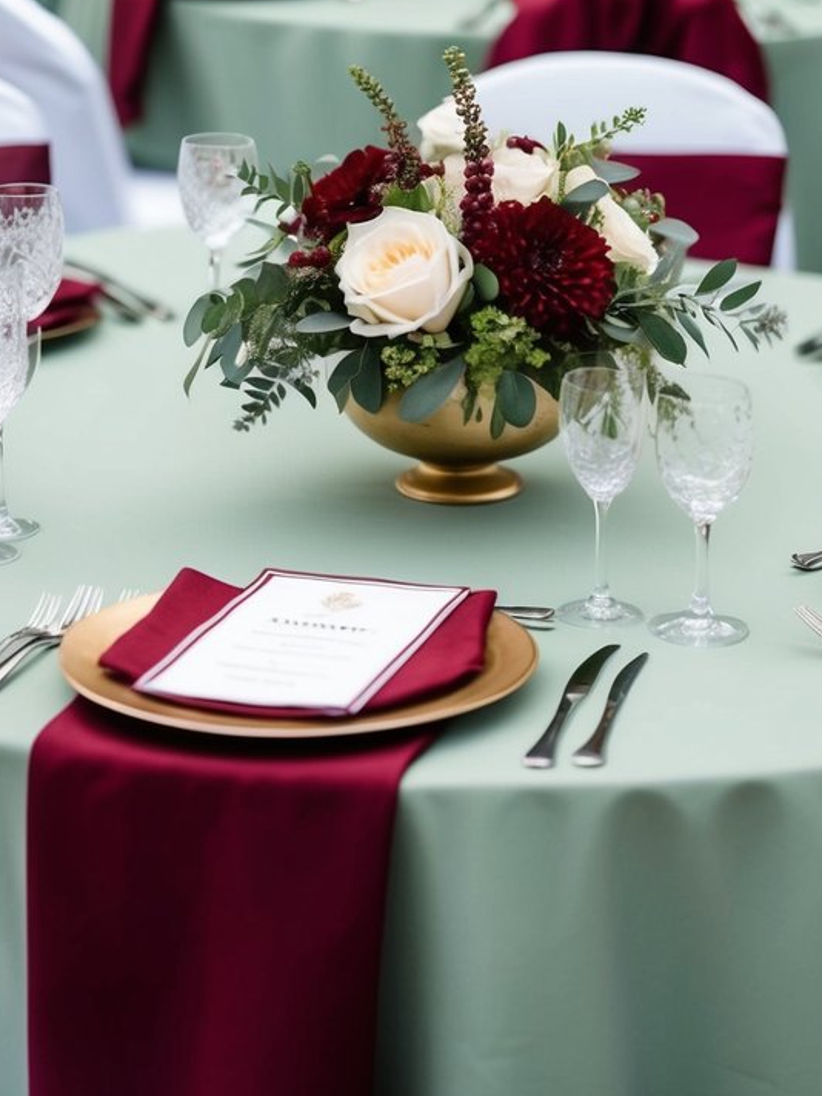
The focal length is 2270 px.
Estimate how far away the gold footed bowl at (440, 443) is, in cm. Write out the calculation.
Edge pixels: (347, 416), (558, 405)
Real span ≈ 17.7 cm
Span in the image = √((558 - 347)² + (416 - 405)²) = 211 px
Depth = focal length · real span / span in the image = 2270 · 17.7 / 211 = 190.4 cm
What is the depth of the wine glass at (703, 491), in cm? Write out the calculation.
Edge pixels: (703, 375), (698, 647)
Real span ≈ 19.1 cm
Span in the image = √((703 - 698)² + (647 - 375)²) = 272 px
Depth = focal length · real span / span in the image = 2270 · 19.1 / 272 = 159.4 cm
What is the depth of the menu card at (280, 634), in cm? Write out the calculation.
Edge pixels: (134, 687), (468, 591)
Real span ≈ 24.4 cm
Span in the image = √((468 - 134)² + (687 - 591)²) = 348 px
Depth = focal length · real span / span in the image = 2270 · 24.4 / 348 = 159.2 cm
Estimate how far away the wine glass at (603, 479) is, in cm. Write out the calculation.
Edge pixels: (601, 366), (598, 624)
Real span ≈ 18.3 cm
Span in the image = √((601 - 598)² + (624 - 366)²) = 258 px
Depth = focal length · real span / span in the image = 2270 · 18.3 / 258 = 161.0 cm
